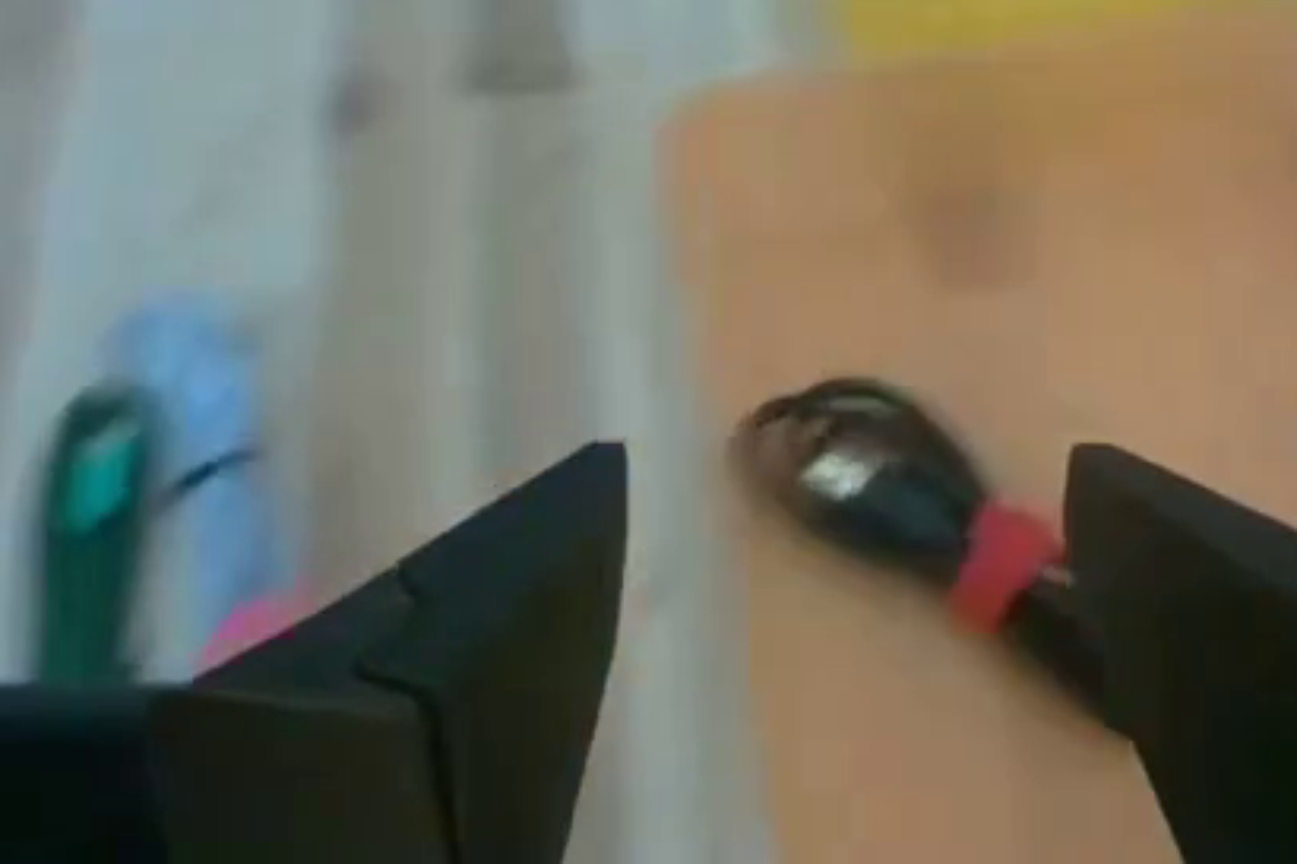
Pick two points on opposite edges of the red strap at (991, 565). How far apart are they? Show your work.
Physical size ≈ 2.9 cm
Endpoints: (952, 609), (1035, 517)
Apparent size = √((1035 − 952)² + (609 − 517)²) = 124 px
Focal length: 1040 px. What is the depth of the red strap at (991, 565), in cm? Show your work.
Depth = focal length × physical size ÷ apparent size = 1040 × 2.9 ÷ 124 = 24.3 cm
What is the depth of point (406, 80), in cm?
33.0
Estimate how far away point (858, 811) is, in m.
0.244
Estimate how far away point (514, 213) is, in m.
0.310
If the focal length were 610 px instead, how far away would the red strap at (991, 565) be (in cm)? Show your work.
Depth = focal length × physical size ÷ apparent size = 610 × 2.9 ÷ 124 = 14.3 cm
